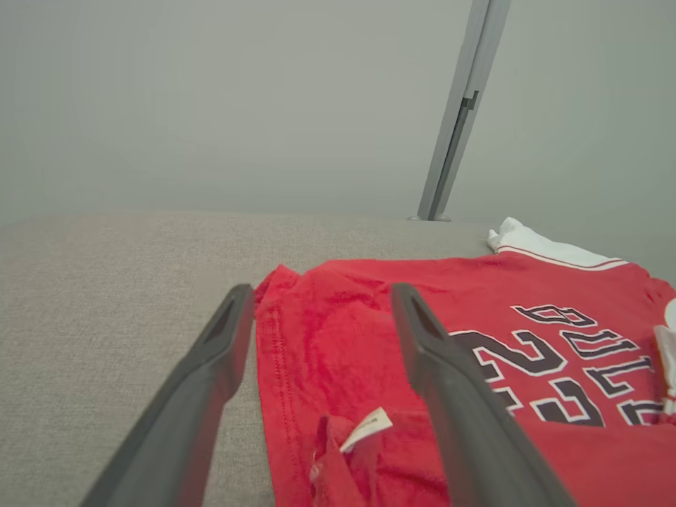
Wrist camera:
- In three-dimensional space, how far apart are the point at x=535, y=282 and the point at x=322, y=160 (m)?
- 0.491 m
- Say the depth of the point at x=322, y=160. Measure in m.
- 0.713 m
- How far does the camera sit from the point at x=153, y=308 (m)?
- 0.263 m
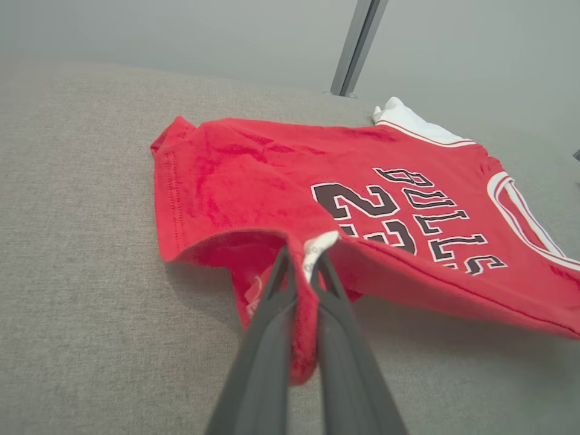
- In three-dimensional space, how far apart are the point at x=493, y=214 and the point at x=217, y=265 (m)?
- 0.297 m
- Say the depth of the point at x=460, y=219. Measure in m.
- 0.290 m
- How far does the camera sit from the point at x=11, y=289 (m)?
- 0.188 m
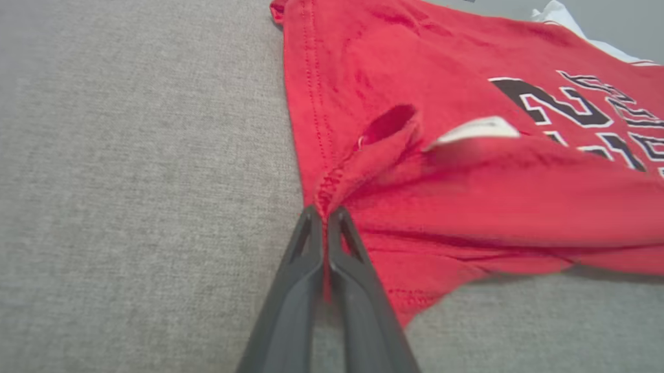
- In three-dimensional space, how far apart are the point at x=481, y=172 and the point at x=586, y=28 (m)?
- 0.859 m
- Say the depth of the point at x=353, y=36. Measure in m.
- 0.186 m
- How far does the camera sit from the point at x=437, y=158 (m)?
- 0.139 m
